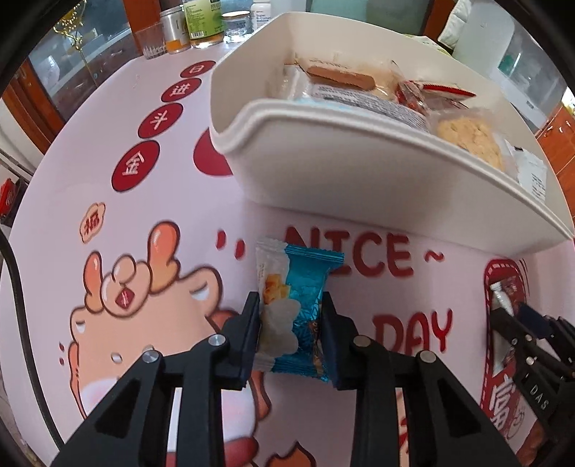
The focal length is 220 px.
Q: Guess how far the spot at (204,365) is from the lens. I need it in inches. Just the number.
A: 2.4
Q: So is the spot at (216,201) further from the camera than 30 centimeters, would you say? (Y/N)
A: N
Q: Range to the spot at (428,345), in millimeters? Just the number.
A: 118
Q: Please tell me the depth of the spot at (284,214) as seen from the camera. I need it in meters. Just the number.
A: 0.153
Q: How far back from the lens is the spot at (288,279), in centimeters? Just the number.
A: 11.0
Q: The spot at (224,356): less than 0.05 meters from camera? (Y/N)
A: N
